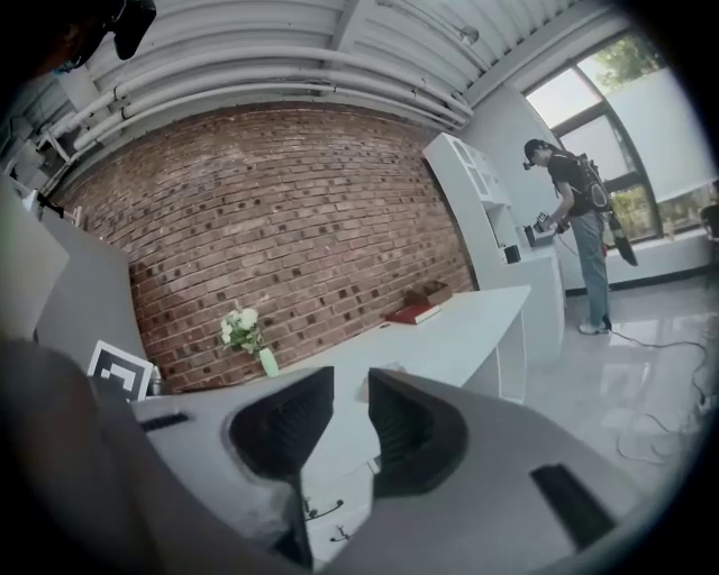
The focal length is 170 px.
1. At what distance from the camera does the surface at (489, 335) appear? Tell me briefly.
385 mm or so.
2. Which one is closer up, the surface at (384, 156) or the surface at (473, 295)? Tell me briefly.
The surface at (473, 295) is closer to the camera.
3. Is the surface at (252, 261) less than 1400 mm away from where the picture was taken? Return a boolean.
True
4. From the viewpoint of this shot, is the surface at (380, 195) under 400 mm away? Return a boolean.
False
